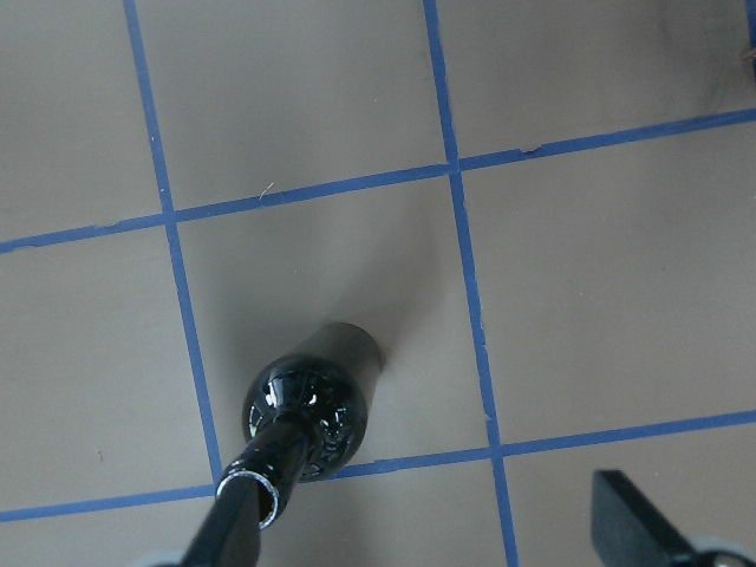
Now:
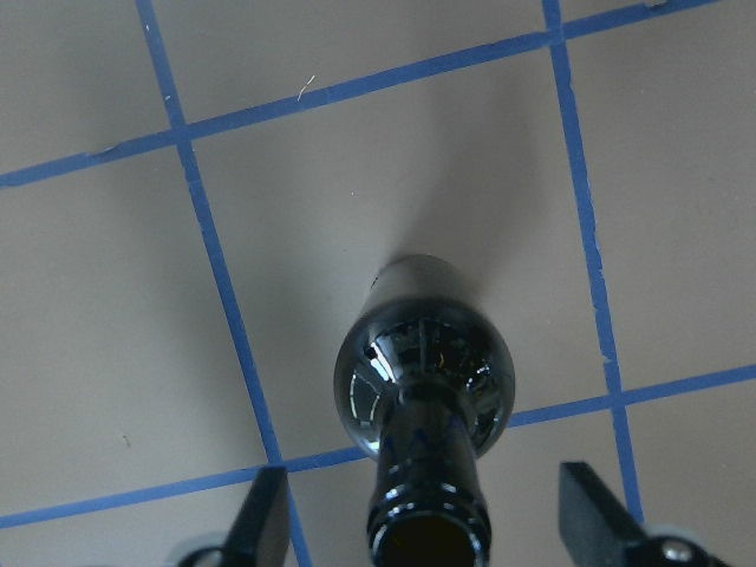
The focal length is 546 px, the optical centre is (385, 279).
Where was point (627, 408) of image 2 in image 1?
[505, 459]
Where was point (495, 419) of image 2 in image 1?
[347, 444]
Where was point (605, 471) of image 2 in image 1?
[484, 511]
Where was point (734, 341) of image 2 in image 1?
[589, 410]
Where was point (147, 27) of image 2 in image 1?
[152, 138]
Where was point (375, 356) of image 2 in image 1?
[269, 392]
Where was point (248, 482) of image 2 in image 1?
[196, 499]
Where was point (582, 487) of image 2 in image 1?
on the gripper
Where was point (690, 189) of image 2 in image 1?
[553, 288]
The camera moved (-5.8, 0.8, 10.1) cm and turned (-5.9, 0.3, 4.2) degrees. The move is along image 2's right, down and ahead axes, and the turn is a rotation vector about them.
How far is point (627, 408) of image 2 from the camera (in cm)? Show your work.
Same point in image 1: (505, 459)
Lens distortion: small
Without the rotation = (505, 459) rotated by (5.9, -0.3, -4.2) degrees = (509, 390)
Parallax in x = 509 - 627 = -118 px
Pixels from centre = 509 - 385 = 124 px
Depth = (focal length * move right - pixels from centre * move ahead) / parallax = (546 * (-5.8) - 124 * 10.1) / (-118) = (-3166.8 - 1252.4) / (-118) = -4419.2 / (-118) = 37.5 cm
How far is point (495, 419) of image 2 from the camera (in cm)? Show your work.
Same point in image 1: (347, 444)
Lens distortion: small
Without the rotation = (347, 444) rotated by (5.9, -0.3, -4.2) degrees = (355, 387)
Parallax in x = 355 - 495 = -140 px
Pixels from centre = 355 - 385 = -30 px
Depth = (focal length * move right - pixels from centre * move ahead) / parallax = (546 * (-5.8) - (-30) * 10.1) / (-140) = (-3166.8 - (-303)) / (-140) = -2863.8 / (-140) = 20.5 cm
